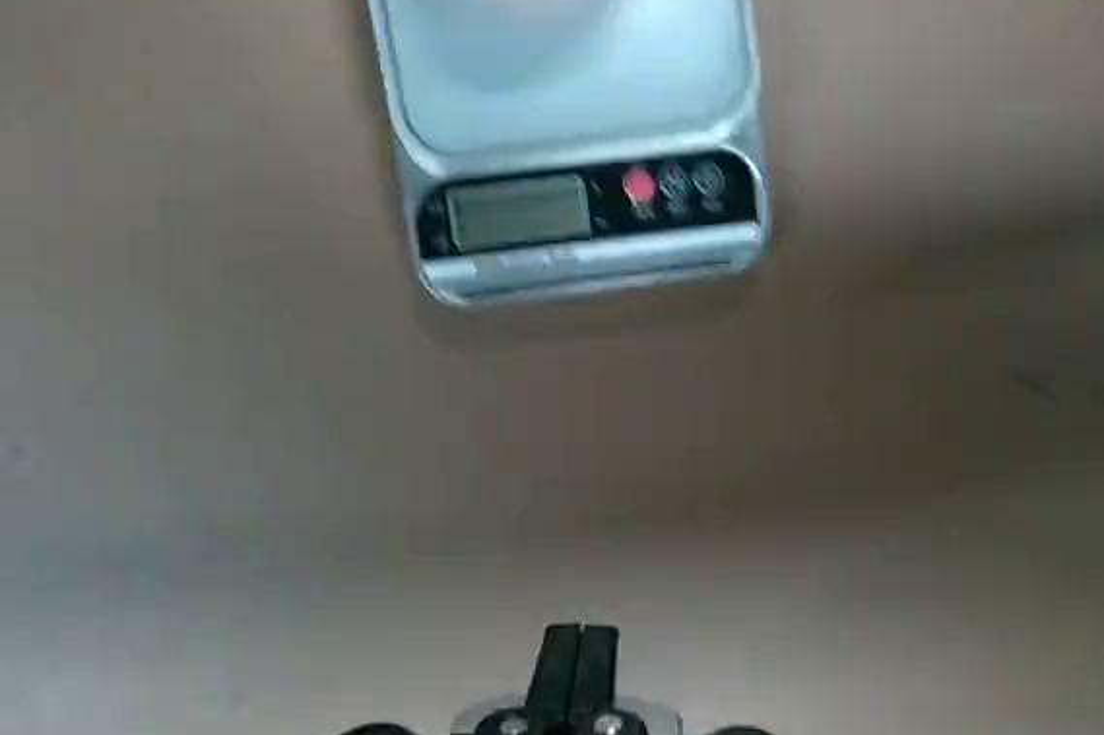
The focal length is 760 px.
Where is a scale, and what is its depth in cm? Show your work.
Position in the image: (571, 86)
Edge pixels: (392, 128), (756, 89)
Size in the image = sqrt((756 - 392)^2 + (128 - 89)^2) = 366 px
Real size ≈ 14.3 cm
Distance = focal length * real size / size in the image = 760 * 14.3 / 366 = 29.7 cm
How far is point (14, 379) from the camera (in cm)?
31.1
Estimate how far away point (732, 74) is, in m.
0.295
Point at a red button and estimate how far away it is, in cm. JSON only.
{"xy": [641, 187], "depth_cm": 31.2}
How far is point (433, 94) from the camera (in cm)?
28.4
